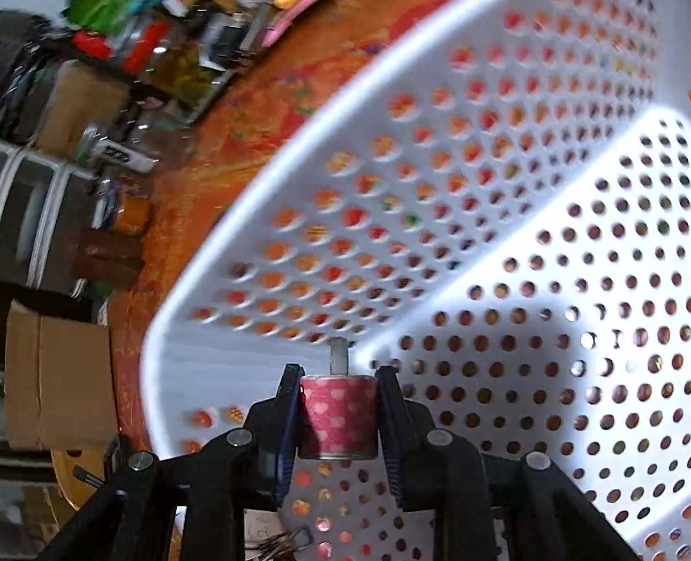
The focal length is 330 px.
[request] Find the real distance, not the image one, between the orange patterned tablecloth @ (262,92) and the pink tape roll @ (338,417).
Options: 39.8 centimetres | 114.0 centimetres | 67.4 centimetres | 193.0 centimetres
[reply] 39.8 centimetres
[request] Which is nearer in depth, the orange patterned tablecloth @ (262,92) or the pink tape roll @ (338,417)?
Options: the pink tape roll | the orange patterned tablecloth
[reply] the pink tape roll
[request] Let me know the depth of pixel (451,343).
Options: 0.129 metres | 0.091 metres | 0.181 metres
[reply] 0.181 metres
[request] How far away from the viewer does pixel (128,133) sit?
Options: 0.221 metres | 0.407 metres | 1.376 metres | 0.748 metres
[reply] 0.407 metres
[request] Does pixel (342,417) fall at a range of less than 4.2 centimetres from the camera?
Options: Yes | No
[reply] No
